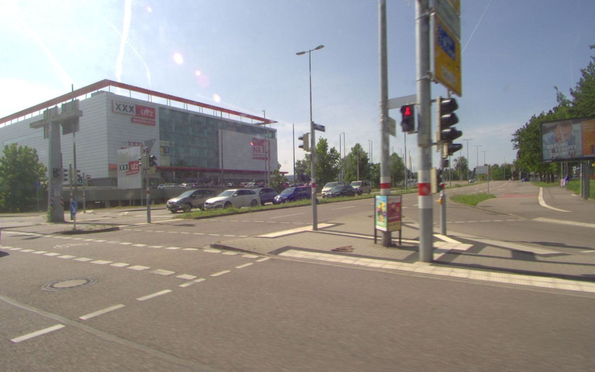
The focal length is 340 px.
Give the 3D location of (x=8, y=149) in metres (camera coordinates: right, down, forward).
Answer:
(-33.13, -4.04, 38.55)

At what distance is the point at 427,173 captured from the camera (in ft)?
23.0

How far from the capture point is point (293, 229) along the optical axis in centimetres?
1220

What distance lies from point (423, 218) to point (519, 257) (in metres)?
8.51

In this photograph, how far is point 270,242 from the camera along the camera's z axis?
9.10 m

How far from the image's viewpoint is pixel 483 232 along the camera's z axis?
1169cm

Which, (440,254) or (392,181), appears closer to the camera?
(440,254)

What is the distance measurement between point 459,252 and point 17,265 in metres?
9.59

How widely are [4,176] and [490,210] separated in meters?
50.5

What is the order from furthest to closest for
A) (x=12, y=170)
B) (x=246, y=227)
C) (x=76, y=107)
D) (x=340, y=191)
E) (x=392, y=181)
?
(x=12, y=170) > (x=340, y=191) > (x=76, y=107) > (x=246, y=227) > (x=392, y=181)

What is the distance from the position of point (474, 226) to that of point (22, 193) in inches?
1826

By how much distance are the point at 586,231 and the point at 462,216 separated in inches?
208

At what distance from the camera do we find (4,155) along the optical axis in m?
39.3

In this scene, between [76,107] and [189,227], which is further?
[76,107]

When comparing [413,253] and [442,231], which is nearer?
[413,253]

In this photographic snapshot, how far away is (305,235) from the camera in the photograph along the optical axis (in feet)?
33.7

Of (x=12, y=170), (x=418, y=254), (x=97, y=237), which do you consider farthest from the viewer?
(x=12, y=170)

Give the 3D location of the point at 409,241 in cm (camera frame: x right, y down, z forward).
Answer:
(313, 149, 969)

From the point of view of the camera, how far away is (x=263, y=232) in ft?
37.8

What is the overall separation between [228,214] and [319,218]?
580cm

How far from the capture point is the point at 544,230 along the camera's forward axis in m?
12.4

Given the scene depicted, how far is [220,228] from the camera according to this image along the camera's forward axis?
13225mm

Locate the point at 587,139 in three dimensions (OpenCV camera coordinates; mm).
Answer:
(19260, -2922, 23464)
